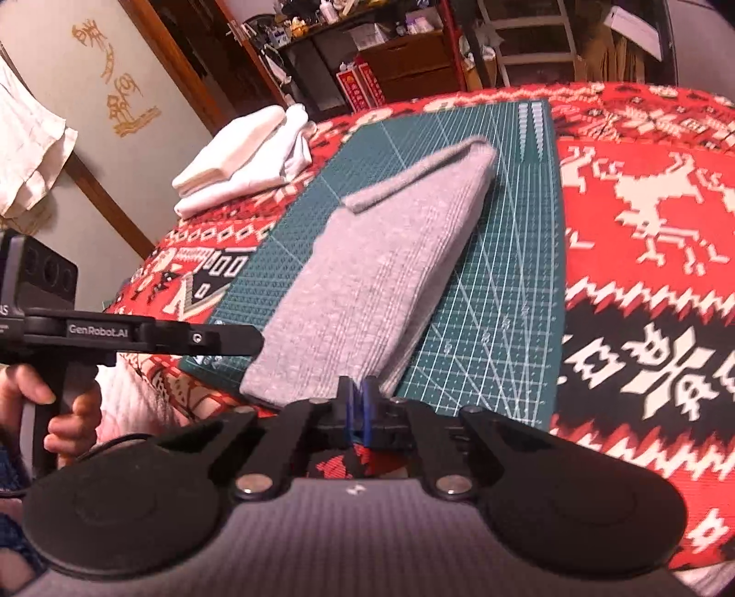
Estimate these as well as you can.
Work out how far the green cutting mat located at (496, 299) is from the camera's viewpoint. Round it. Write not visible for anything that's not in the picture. 0.20 m.
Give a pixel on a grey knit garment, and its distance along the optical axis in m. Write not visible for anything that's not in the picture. (381, 276), 0.19 m
